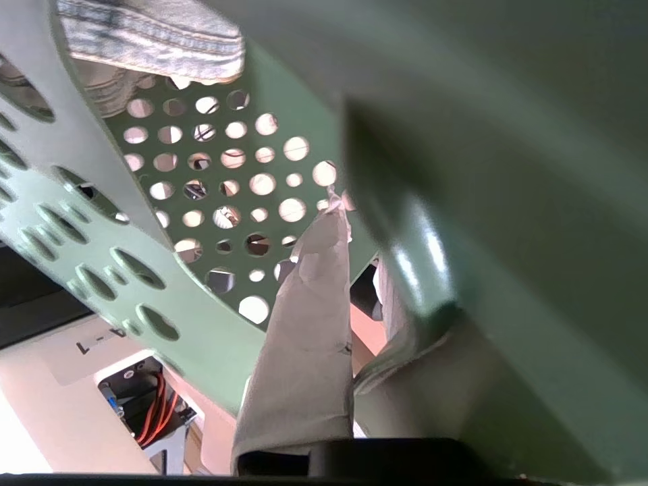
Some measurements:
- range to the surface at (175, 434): 37.4 cm
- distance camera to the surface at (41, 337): 36.6 cm
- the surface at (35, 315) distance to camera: 37.7 cm
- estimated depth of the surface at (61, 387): 34.1 cm
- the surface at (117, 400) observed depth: 37.2 cm
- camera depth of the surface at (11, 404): 31.8 cm
